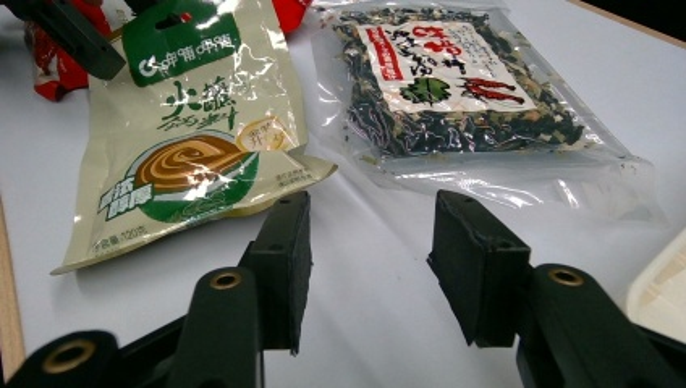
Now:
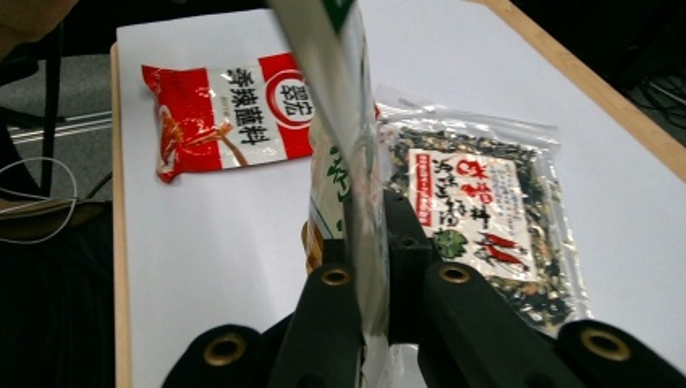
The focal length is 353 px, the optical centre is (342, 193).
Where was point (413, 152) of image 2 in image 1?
[361, 28]
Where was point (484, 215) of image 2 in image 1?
[458, 63]
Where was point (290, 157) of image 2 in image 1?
hidden
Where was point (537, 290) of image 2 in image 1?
[541, 116]
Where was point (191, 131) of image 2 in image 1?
hidden
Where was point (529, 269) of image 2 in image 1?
[524, 101]
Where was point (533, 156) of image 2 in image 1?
[486, 18]
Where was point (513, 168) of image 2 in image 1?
[472, 28]
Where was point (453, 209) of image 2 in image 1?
[423, 62]
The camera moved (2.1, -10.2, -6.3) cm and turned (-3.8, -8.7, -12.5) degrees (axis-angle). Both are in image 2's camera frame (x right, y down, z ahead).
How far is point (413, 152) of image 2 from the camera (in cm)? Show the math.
Same point in image 1: (361, 28)
Lens distortion: small
Corrected for the turn = (361, 28) rotated by (3.8, 8.7, 12.5) degrees = (457, 8)
Shift in y = 8 - 152 = -144 px
Pixels from centre = 8 - 193 = -185 px
Depth = (focal length * move down - pixels from centre * move ahead) / shift = (353 * (-10.2) - (-185) * (-6.3)) / (-144) = (-3600.6 - 1165.5) / (-144) = -4766.1 / (-144) = 33.1 cm
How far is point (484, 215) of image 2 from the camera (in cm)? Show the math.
Same point in image 1: (458, 63)
Lens distortion: small
Corrected for the turn = (458, 63) rotated by (3.8, 8.7, 12.5) degrees = (556, 63)
Shift in y = 63 - 215 = -152 px
Pixels from centre = 63 - 193 = -130 px
Depth = (focal length * move down - pixels from centre * move ahead) / shift = (353 * (-10.2) - (-130) * (-6.3)) / (-152) = (-3600.6 - 819) / (-152) = -4419.6 / (-152) = 29.1 cm
